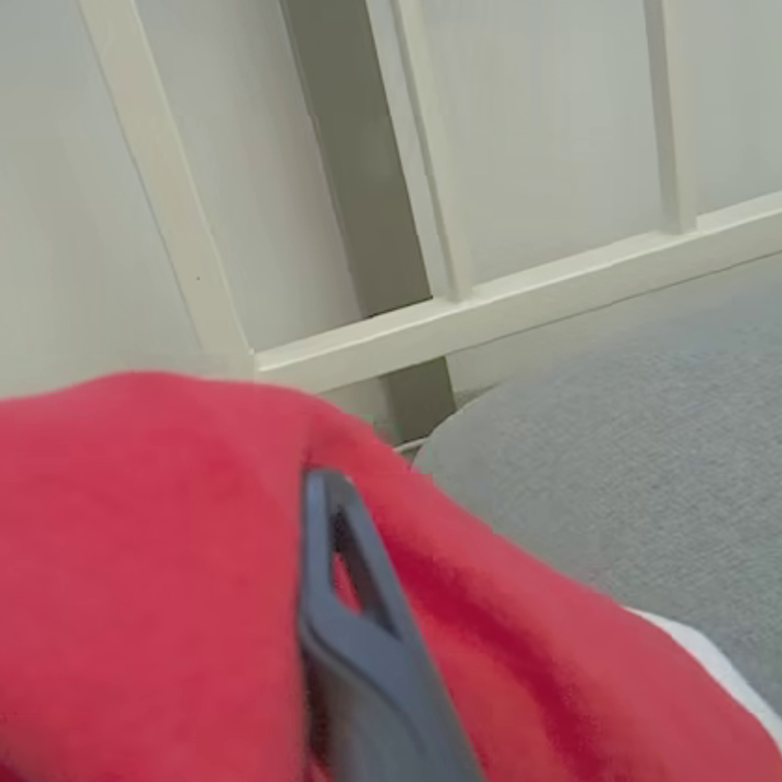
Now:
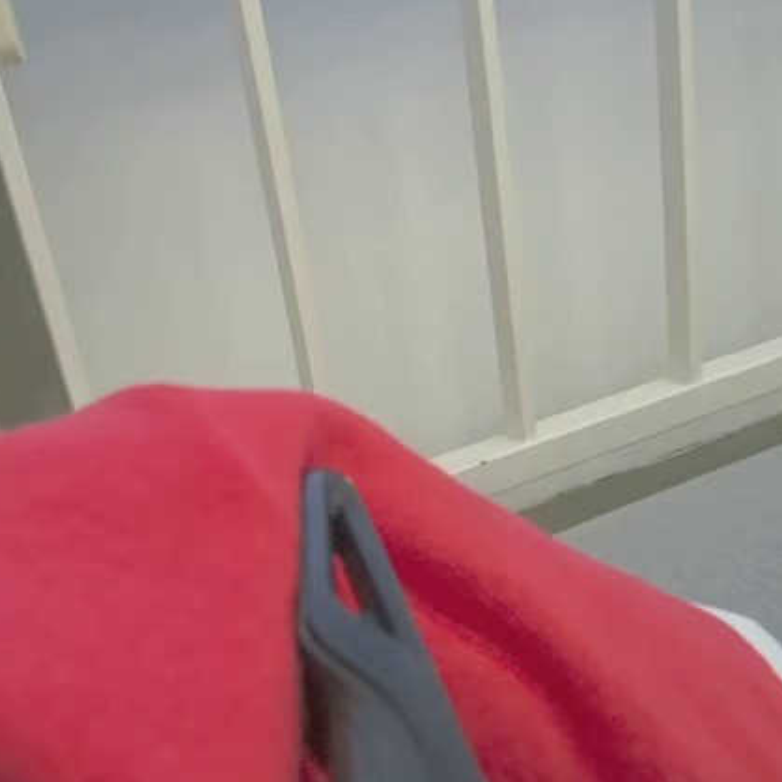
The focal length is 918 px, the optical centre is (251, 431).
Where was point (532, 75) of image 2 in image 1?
out of view
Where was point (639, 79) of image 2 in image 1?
out of view
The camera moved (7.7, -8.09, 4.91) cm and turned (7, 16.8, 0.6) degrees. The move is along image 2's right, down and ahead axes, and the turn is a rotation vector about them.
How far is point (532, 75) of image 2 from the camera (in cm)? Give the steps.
In image 1: out of view, so can't triangulate
Estimated depth ≈ 84.6 cm
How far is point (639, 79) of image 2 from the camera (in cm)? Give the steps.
In image 1: out of view, so can't triangulate
Estimated depth ≈ 88.7 cm
